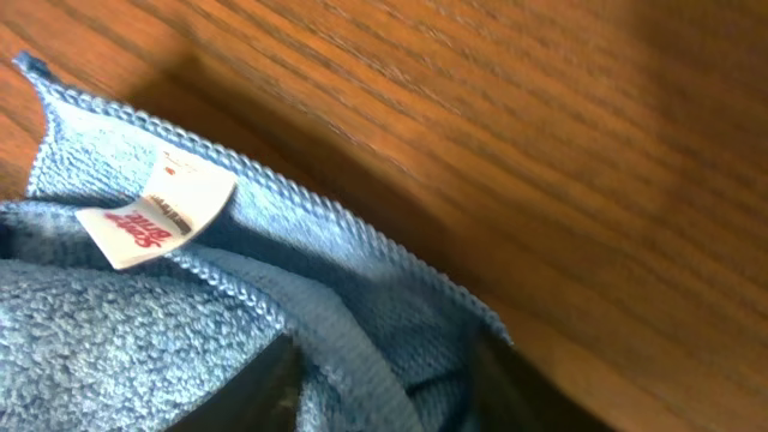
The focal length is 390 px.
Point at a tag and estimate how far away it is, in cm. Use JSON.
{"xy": [137, 232], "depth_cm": 9.6}
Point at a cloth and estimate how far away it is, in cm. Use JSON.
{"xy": [126, 341], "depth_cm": 8.9}
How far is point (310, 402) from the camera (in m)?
0.09
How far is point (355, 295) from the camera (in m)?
0.10
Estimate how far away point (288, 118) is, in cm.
11.0
